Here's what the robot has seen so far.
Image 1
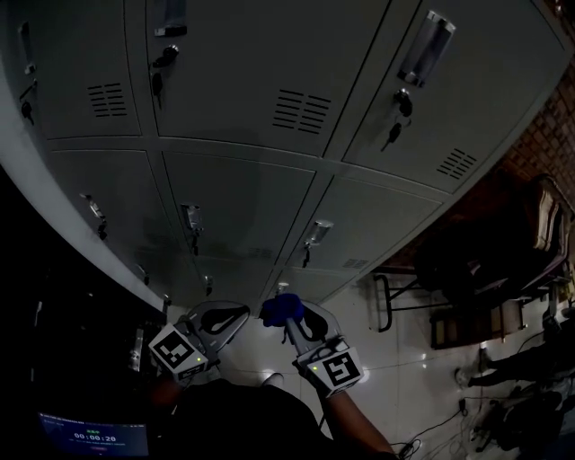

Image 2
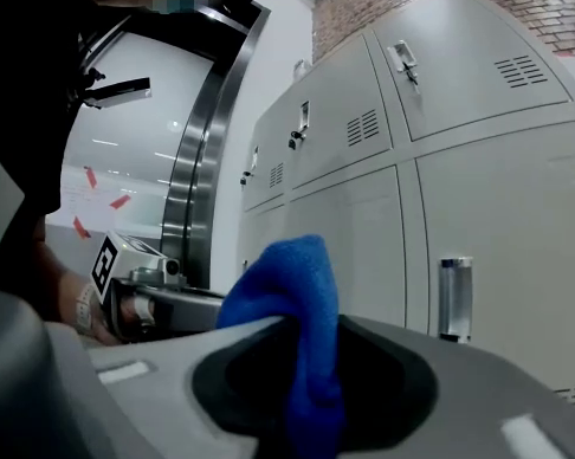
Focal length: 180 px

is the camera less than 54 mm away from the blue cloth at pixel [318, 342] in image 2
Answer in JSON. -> {"result": false}
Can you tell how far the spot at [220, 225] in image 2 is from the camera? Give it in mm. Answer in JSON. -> {"result_mm": 674}
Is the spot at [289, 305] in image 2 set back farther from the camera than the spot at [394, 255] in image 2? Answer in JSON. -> {"result": false}
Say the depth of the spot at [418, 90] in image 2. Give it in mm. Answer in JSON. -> {"result_mm": 204}
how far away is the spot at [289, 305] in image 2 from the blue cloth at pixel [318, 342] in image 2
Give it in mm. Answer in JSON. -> {"result_mm": 27}
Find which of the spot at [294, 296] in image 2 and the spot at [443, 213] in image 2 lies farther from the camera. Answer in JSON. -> {"result": "spot at [443, 213] in image 2"}
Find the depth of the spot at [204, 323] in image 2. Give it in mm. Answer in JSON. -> {"result_mm": 146}
